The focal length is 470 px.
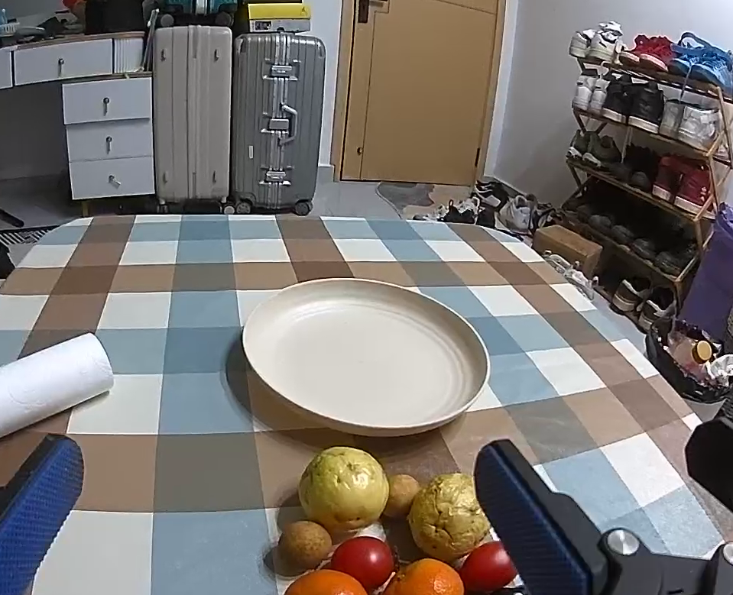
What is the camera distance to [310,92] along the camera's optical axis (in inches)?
68.41

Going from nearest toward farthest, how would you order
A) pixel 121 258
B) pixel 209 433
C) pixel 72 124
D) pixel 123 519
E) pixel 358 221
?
pixel 123 519 → pixel 209 433 → pixel 121 258 → pixel 358 221 → pixel 72 124

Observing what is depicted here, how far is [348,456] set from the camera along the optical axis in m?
0.240

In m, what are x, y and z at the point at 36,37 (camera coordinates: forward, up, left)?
(1.324, 1.074, 1.258)

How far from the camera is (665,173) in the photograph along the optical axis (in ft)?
4.706

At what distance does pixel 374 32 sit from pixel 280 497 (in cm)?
248.1

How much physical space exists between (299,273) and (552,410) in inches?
11.82

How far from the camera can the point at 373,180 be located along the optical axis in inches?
105.35

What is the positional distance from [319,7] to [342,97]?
1.664 feet

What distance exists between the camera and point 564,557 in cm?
7.1

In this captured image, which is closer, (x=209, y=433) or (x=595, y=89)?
(x=209, y=433)

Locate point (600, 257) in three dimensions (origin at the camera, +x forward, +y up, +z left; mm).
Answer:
(1734, 161, -955)

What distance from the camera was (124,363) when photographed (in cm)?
33.4

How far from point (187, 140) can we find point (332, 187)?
0.957 m

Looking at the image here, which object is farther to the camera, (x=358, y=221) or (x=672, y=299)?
(x=672, y=299)

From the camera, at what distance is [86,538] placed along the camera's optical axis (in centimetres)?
20.2

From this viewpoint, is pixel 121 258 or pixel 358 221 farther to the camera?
pixel 358 221

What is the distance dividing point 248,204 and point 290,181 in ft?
0.662

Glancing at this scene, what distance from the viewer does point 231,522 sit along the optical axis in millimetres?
239

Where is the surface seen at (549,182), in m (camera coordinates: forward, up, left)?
(2.445, 0.632, -1.045)

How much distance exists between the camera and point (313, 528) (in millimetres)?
221

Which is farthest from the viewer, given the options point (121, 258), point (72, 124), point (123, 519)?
point (72, 124)

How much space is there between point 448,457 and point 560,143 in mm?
2438
